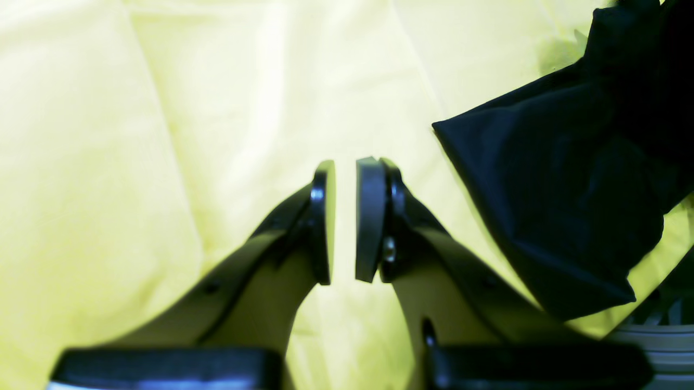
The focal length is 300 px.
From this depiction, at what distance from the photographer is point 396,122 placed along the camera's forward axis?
0.255 metres

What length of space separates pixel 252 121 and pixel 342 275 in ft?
0.439

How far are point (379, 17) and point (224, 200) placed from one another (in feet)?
0.736

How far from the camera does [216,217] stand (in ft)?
0.654

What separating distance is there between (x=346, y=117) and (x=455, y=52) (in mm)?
144

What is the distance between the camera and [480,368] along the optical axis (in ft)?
0.127

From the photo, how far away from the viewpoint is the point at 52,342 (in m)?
0.161

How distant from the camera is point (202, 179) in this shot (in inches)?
8.03

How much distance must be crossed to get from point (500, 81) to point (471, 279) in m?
0.302

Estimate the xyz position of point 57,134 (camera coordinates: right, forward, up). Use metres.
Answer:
(-0.193, 0.188, 0.041)

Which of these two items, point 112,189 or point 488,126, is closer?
point 112,189

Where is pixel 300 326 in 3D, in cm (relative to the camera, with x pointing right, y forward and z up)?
(-3.5, 19.5, -8.5)

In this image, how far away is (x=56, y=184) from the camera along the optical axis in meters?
0.181

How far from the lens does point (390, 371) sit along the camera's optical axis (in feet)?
0.656

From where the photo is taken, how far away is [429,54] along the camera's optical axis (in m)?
0.286

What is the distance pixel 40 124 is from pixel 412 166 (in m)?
0.261

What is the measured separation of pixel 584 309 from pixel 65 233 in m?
0.394

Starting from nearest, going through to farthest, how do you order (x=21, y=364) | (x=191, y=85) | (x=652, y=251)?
(x=21, y=364) → (x=191, y=85) → (x=652, y=251)

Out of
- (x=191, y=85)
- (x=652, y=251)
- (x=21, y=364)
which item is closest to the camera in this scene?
(x=21, y=364)

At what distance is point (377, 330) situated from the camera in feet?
0.674

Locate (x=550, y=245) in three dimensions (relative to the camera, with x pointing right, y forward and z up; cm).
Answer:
(17.6, 26.1, -4.2)

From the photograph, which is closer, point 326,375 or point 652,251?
point 326,375
